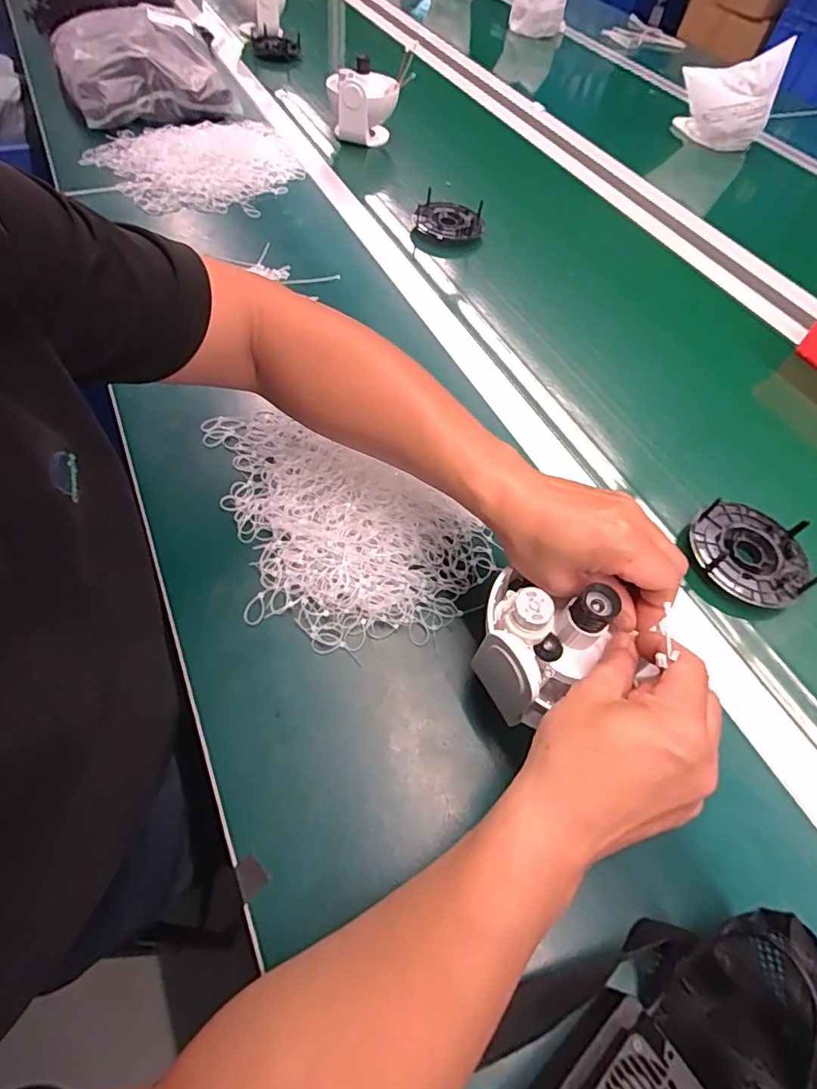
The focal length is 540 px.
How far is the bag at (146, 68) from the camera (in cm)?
88.5
